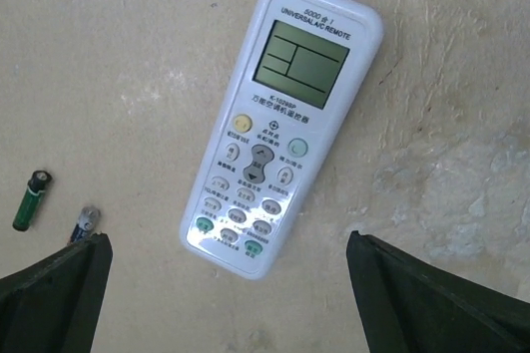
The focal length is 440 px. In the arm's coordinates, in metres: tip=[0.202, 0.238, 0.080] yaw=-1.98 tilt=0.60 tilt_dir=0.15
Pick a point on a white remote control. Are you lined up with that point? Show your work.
White remote control: pixel (282, 127)
Spot straight below the gripper: (265, 196)
Offset right in the image ≈ 0.006 m
Offset up in the image ≈ 0.031 m
Image right, in the arm's axes = (cos(yaw), sin(yaw)) = (cos(-1.98), sin(-1.98)) = (-0.398, -0.917)
Image up, in the arm's axes = (-sin(yaw), cos(yaw)) = (0.917, -0.398)
Move = offset right × image right + offset up × image up = 0.006 × (-0.398, -0.917) + 0.031 × (0.917, -0.398) = (0.026, -0.018) m
New position = tip + move = (0.202, 0.238) + (0.026, -0.018) = (0.228, 0.220) m
Length of the move = √(0.026² + (-0.018)²) = 0.032 m
Lined up (within 0.02 m)? 0.032 ≥ 0.02, so no
